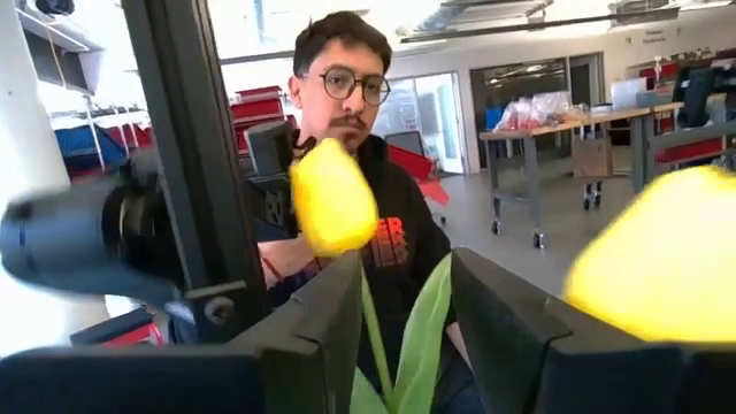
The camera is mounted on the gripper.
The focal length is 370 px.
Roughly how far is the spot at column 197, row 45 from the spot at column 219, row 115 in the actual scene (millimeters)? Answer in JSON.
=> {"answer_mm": 22}
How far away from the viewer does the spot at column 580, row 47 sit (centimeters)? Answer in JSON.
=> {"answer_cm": 463.9}
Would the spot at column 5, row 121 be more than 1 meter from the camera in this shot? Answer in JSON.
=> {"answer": true}
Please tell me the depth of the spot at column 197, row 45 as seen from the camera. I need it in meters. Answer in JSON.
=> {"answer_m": 0.116}
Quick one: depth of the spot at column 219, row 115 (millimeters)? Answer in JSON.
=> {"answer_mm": 122}
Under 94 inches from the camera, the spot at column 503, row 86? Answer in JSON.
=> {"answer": false}
